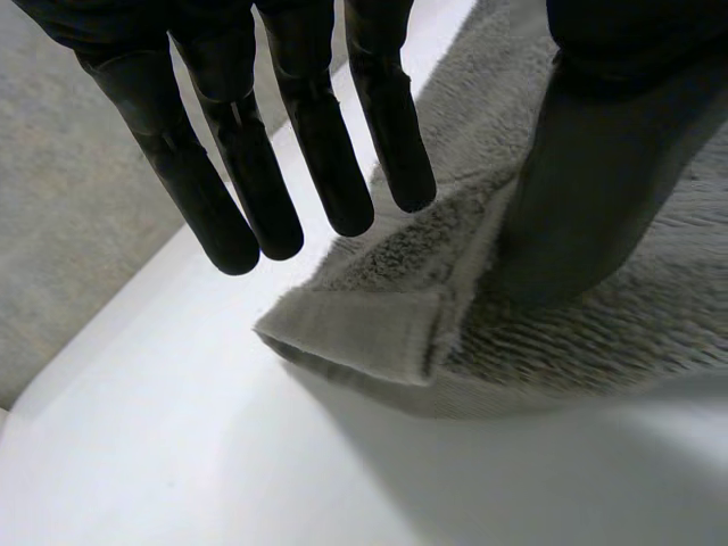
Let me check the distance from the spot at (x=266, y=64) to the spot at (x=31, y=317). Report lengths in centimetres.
roughly 46.4 centimeters

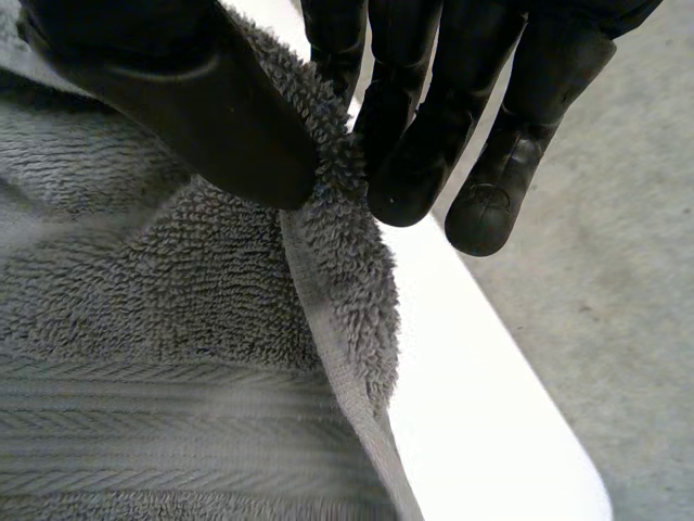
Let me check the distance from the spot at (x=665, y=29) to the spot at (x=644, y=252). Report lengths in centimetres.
roughly 25.7 centimeters

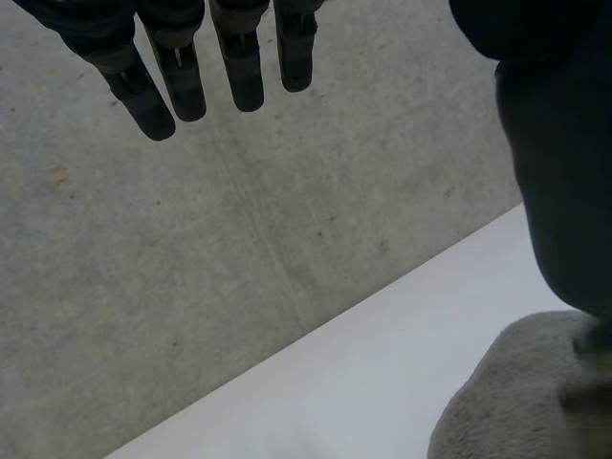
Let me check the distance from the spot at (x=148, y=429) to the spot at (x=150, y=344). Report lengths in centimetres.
roughly 13.1 centimeters

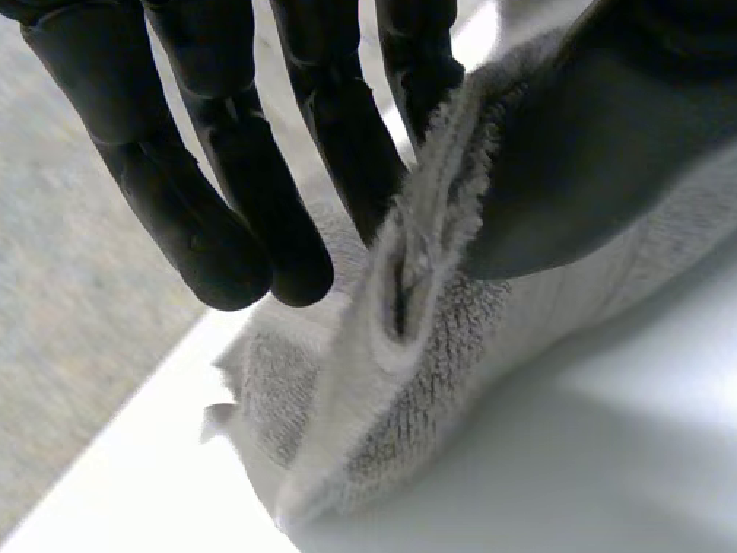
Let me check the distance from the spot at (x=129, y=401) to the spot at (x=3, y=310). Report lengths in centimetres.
roughly 14.3 centimeters

